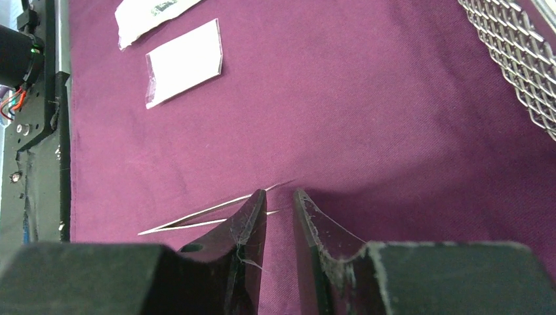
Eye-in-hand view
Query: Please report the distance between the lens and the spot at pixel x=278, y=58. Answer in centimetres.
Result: Approx. 17.2 centimetres.
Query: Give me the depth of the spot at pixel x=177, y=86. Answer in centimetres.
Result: Approx. 20.8 centimetres.
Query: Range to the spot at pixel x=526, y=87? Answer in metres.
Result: Approx. 0.097 metres.
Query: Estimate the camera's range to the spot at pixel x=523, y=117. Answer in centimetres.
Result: Approx. 11.0 centimetres.
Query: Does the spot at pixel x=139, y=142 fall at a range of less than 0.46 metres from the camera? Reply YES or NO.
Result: YES.
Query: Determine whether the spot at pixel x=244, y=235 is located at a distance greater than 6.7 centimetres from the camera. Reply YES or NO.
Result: YES.
